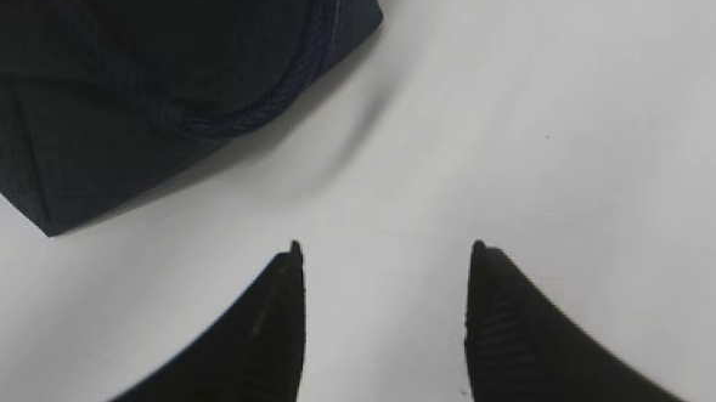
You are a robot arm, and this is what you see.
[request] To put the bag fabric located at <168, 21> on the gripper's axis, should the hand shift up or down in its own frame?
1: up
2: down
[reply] 1: up
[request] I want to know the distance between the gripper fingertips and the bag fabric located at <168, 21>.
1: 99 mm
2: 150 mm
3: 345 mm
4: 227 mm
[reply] 2: 150 mm
